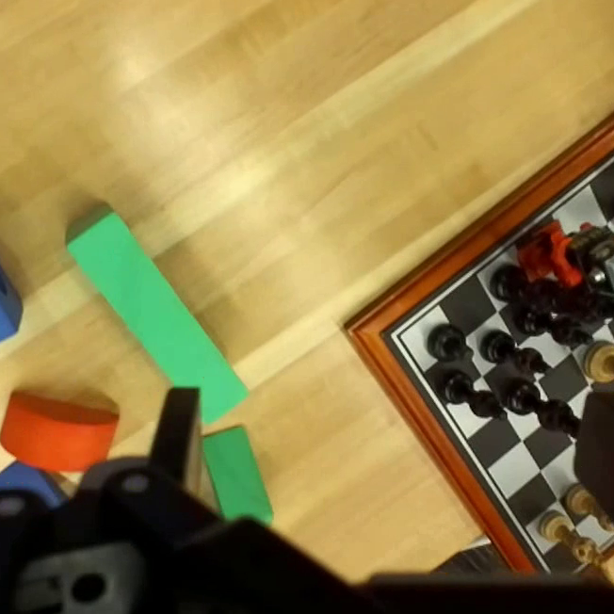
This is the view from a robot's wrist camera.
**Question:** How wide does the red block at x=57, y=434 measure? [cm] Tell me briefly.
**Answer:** Just about 5.0 cm.

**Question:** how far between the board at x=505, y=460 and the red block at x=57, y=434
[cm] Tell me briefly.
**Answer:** Around 38.1 cm, point to point.

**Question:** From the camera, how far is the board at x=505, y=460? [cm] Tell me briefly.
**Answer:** Somewhere near 60.9 cm.

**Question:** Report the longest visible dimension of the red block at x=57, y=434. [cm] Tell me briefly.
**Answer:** That's around 7.5 cm.

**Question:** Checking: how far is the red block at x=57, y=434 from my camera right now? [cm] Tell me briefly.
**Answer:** About 47.0 cm from the camera.

